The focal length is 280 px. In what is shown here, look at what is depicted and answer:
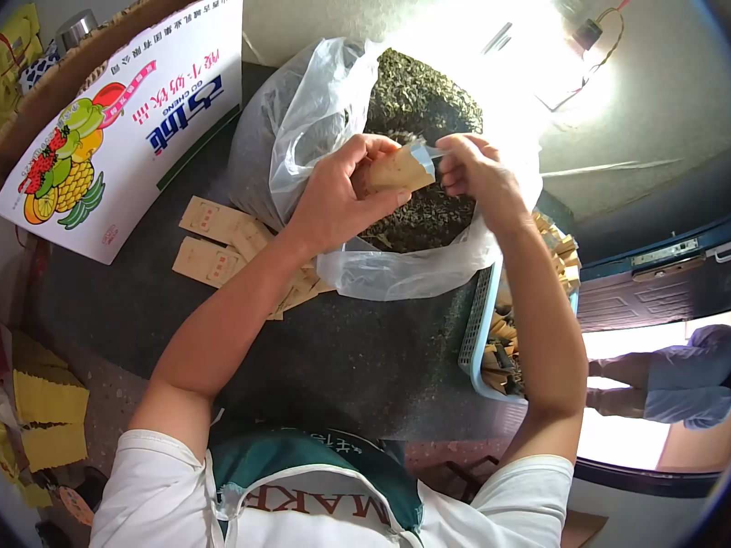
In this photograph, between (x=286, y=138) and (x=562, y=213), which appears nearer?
(x=286, y=138)

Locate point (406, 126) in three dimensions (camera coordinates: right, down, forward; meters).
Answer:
(0.057, -0.196, 0.336)

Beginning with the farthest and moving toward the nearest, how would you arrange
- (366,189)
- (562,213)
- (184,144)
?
(562,213) > (184,144) > (366,189)

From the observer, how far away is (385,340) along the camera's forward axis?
402 mm

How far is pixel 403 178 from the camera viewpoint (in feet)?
0.804

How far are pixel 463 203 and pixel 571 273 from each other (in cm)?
30.1

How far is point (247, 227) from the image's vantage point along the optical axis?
1.143 ft

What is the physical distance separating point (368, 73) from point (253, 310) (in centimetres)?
28.4

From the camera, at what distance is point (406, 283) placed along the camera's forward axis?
270mm

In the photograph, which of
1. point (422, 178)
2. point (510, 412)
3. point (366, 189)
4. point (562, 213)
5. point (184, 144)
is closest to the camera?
point (422, 178)

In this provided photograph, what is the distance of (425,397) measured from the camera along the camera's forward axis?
1.336ft

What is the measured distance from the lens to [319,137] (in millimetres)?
273

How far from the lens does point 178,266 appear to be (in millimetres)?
313

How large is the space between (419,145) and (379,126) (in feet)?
0.411

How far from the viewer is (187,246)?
321 mm

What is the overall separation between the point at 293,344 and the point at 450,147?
0.317m

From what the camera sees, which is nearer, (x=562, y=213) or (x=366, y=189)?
(x=366, y=189)

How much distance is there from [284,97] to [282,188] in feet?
0.377

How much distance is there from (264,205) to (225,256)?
0.291 feet

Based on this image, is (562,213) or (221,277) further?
(562,213)

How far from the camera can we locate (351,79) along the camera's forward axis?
0.248 metres

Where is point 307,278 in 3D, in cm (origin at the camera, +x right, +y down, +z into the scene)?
(-7.3, 0.6, 34.7)

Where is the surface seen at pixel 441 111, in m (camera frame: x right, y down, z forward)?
(0.104, -0.214, 0.318)
